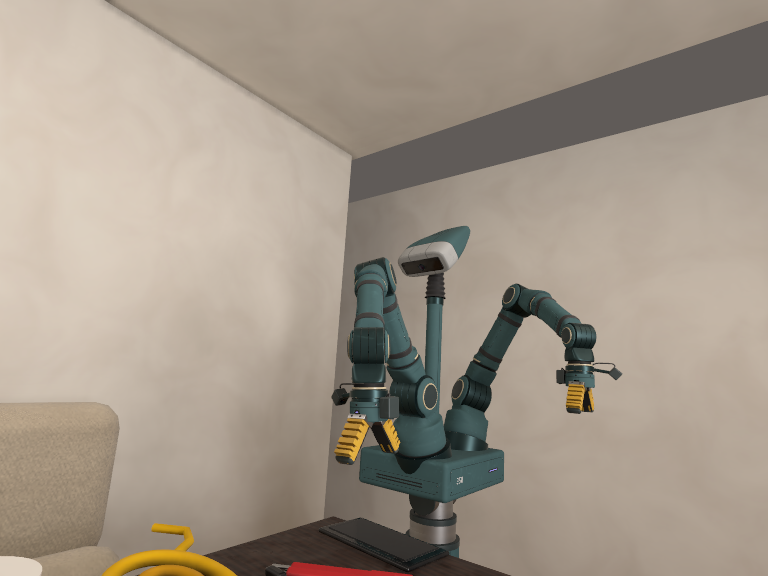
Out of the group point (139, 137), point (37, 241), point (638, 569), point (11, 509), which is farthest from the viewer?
point (638, 569)

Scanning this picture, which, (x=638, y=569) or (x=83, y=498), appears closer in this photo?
(x=83, y=498)

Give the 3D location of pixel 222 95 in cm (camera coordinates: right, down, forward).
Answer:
(-81.7, -97.4, 223.0)

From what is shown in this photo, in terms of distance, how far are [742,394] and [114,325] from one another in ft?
8.97

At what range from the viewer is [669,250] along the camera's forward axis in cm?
228.5

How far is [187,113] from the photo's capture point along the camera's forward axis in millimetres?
2073

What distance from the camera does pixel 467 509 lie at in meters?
2.68

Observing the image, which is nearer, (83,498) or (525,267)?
(83,498)

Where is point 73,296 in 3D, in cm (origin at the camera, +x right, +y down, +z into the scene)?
(-116.5, 3.2, 165.5)

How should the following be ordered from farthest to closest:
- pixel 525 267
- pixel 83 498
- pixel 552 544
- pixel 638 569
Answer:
pixel 525 267
pixel 552 544
pixel 638 569
pixel 83 498

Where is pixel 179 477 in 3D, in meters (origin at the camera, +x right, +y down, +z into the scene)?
(-0.889, 0.824, 1.917)

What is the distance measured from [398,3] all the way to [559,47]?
0.74m

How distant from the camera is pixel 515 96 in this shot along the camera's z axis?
2.28 metres

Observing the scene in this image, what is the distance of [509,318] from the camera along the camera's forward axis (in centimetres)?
146.7

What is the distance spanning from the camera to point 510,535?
2499 mm

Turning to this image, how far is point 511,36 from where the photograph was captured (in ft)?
6.18

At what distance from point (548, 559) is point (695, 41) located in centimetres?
257.5

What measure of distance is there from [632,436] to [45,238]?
2.73 meters

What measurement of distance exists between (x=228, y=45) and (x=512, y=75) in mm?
1343

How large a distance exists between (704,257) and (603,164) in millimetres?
753

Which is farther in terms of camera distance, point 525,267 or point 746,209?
point 525,267

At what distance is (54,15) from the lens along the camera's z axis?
1674 millimetres

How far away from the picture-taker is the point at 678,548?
6.683 feet
